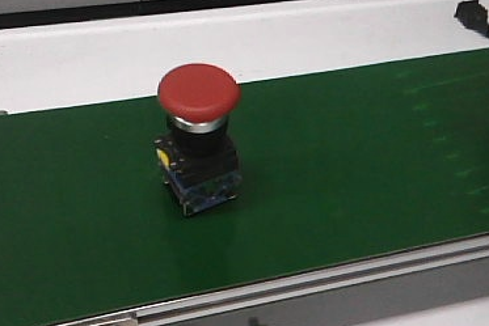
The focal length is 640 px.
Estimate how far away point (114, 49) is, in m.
0.55
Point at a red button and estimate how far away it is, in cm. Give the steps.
Location: (198, 92)
Edge pixels: (163, 78), (233, 106)
Apparent span = sqrt((233 - 163)^2 + (106 - 78)^2) = 75 px
True span ≈ 3.6 cm
Distance from the camera = focal length * true span / apparent span = 640 * 3.6 / 75 = 30.7 cm
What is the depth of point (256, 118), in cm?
40.2
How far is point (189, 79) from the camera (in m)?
0.30
